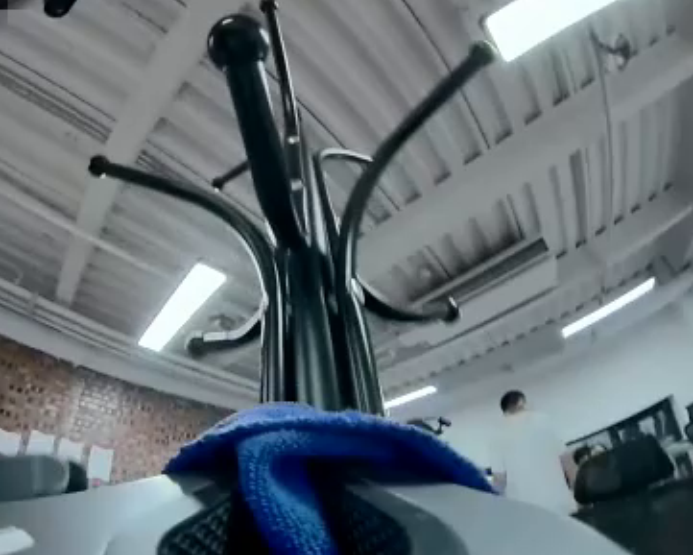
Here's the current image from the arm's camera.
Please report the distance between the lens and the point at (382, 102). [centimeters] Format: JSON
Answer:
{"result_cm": 159.4}
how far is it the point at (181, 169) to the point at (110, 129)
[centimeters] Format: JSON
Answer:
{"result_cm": 52.3}
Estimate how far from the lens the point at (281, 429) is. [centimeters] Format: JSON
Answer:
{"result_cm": 8.0}
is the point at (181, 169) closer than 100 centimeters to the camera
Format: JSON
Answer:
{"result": false}
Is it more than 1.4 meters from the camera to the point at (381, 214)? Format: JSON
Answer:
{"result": true}
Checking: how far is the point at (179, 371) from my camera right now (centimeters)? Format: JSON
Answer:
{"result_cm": 270.8}
